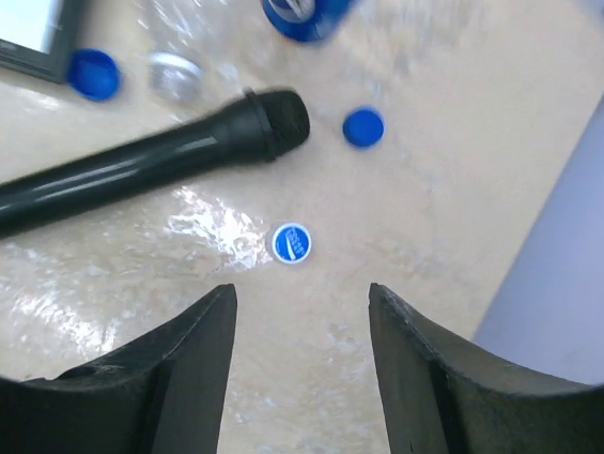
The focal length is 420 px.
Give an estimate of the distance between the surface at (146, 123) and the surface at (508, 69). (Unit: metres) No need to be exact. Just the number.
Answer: 0.30
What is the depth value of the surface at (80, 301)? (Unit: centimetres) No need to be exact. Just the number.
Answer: 28
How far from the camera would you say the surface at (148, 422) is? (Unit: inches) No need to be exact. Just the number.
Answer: 3
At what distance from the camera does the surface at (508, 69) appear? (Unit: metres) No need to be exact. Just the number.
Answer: 0.37
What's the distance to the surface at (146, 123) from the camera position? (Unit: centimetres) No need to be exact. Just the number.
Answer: 29
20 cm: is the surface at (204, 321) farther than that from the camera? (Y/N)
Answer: N.
